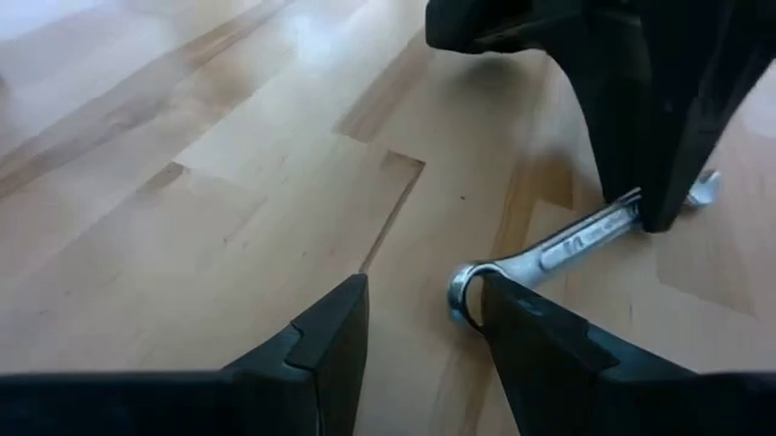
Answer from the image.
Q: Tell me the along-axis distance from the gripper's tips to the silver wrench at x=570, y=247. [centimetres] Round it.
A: Around 2 cm
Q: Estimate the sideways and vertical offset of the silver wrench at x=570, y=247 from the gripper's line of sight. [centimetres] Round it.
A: 5 cm right, 0 cm up
